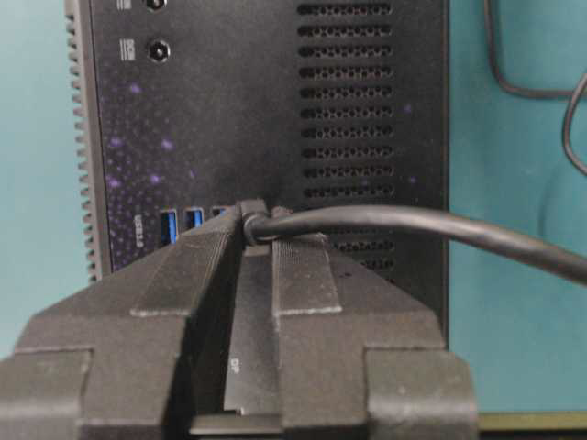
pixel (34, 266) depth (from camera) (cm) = 37.0
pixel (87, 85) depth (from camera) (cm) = 17.9
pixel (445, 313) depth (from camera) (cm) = 20.4
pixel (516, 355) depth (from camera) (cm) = 41.2
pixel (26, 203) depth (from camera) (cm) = 36.4
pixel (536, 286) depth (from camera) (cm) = 40.7
